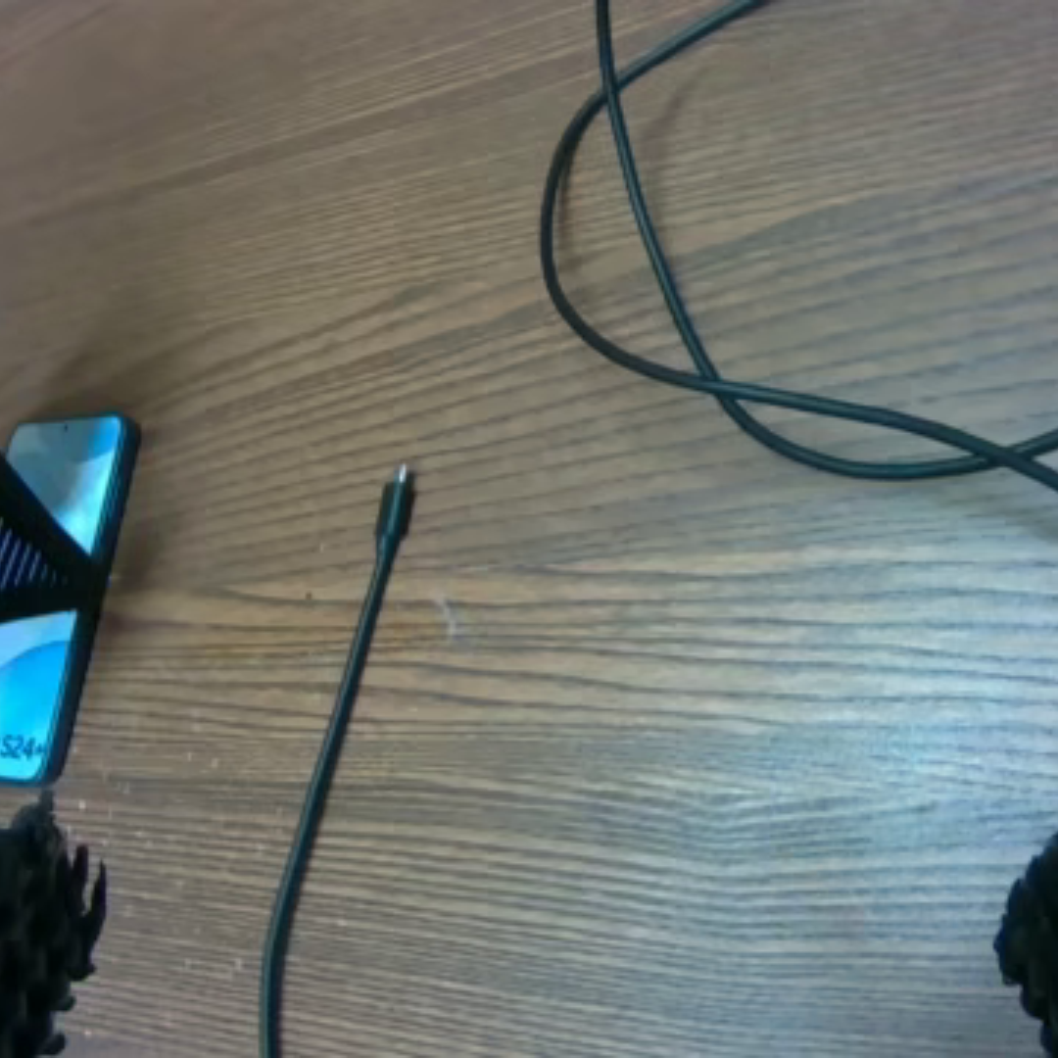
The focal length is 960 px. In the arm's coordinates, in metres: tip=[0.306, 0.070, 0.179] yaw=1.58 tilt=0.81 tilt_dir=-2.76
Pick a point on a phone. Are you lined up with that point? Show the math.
Phone: pixel (16, 662)
Spot straight below the gripper: (821, 852)
Error right in the image: about -0.320 m
Error up in the image: about 0.069 m
Image right, in the arm's axes = (cos(yaw), sin(yaw)) = (cos(1.58), sin(1.58)) = (-0.009, 1.000)
Image up, in the arm's axes = (-sin(yaw), cos(yaw)) = (-1.000, -0.009)
Move = error right * image right + error up * image up = -0.320 * (-0.009, 1.000) + 0.069 * (-1.000, -0.009) = (-0.066, -0.321) m
Goal = tip + move = (0.306, 0.070) + (-0.066, -0.321) = (0.240, -0.251) m
Distance to move = sqrt((-0.066)^2 + (-0.321)^2) = 0.328 m
Lined up (within 0.02 m)? 0.328 >= 0.02, so no
